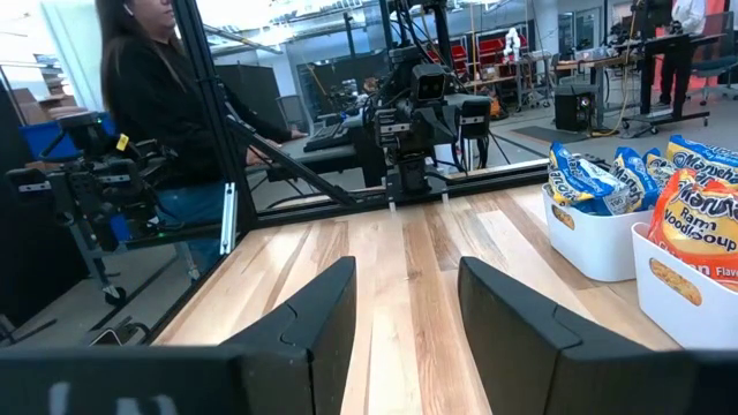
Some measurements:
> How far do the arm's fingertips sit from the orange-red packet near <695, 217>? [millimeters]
278 millimeters
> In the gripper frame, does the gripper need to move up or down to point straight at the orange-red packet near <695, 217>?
down
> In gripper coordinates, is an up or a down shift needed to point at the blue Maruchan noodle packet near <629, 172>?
down
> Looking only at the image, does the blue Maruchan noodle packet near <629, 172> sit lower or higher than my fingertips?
higher
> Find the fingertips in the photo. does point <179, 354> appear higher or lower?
lower
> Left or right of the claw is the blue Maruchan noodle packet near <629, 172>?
right
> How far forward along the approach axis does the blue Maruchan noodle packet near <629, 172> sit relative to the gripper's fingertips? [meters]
0.302 meters
